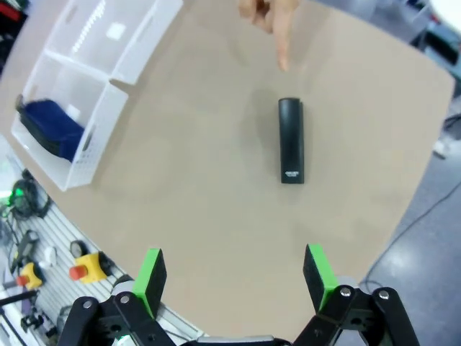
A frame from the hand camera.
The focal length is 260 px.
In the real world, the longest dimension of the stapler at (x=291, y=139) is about 112mm.
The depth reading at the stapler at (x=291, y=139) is 324mm.
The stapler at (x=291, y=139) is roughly 31mm across.
